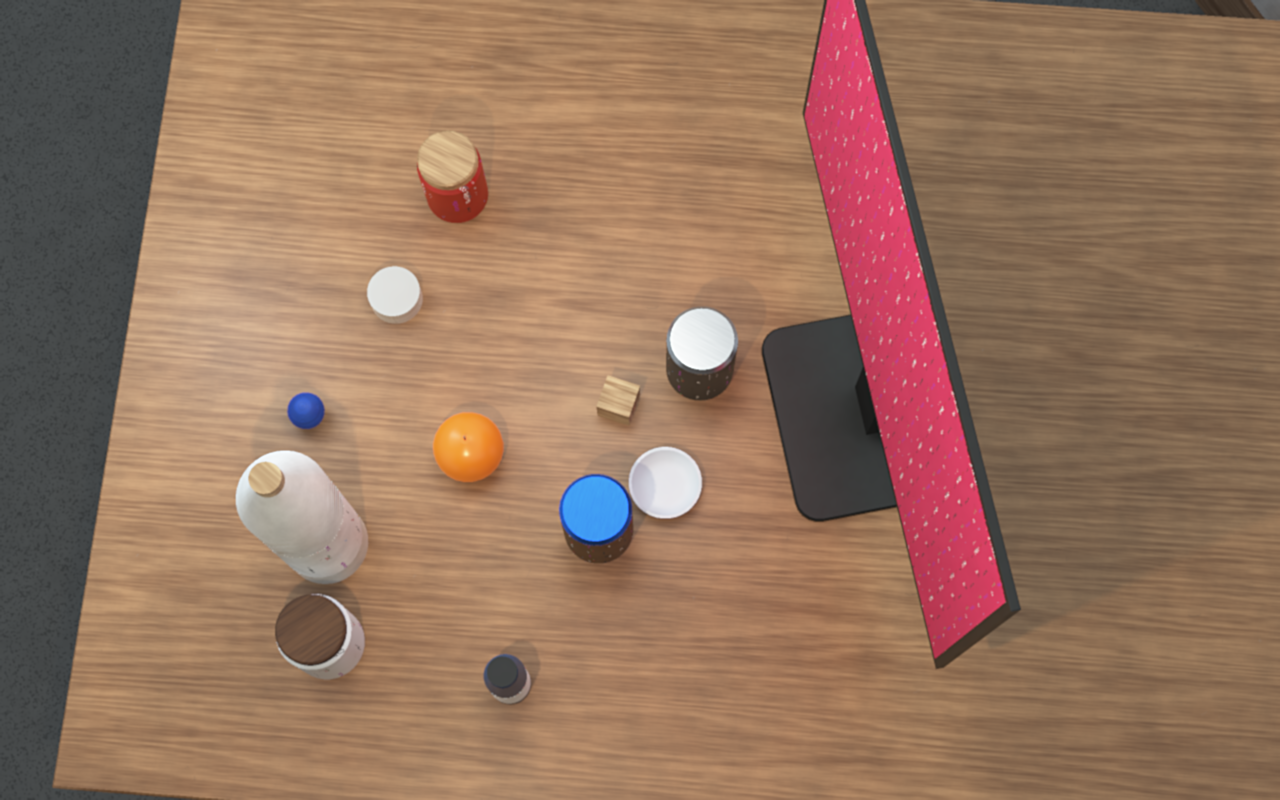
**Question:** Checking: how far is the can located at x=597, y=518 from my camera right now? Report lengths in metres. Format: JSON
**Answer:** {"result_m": 1.76}

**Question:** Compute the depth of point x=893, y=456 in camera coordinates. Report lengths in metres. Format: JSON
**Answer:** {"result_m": 1.69}

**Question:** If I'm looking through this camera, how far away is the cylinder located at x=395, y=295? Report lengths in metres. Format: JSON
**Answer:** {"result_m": 1.91}

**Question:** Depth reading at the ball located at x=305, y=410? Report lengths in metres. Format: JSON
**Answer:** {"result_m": 1.86}

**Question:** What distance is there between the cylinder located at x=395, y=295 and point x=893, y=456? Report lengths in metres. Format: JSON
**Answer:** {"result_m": 0.58}

